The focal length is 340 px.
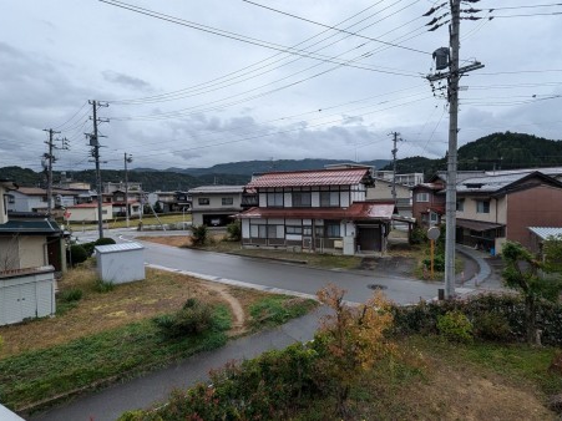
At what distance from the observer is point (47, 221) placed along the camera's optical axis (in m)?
23.8

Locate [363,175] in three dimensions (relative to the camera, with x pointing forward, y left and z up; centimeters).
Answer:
(2909, -714, 306)

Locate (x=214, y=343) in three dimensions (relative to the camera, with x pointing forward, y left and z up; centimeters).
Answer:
(1170, 223, -452)

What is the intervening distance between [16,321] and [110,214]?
5578cm

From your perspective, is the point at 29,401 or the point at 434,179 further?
the point at 434,179

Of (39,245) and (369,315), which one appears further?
(39,245)

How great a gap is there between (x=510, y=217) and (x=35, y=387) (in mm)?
30632

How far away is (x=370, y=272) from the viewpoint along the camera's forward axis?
2221 centimetres

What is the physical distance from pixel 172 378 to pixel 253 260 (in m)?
17.4

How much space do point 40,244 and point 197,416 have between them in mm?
17469

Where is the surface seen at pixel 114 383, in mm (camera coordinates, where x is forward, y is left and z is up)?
(9673, 4615, -4793)

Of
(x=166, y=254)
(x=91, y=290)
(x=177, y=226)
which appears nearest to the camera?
(x=91, y=290)

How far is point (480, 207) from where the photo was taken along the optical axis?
98.5 feet

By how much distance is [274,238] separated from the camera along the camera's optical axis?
31700 mm

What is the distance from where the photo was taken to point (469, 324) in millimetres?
11759

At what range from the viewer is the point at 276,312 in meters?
14.4

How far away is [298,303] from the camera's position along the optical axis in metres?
15.6

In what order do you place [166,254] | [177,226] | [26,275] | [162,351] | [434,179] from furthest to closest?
[177,226], [434,179], [166,254], [26,275], [162,351]

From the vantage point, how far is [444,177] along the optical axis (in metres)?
39.3

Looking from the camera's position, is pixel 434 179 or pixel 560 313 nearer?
pixel 560 313

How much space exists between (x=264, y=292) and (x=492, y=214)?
21.9 m

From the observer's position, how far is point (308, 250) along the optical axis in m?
29.8

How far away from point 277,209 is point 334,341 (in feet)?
81.6
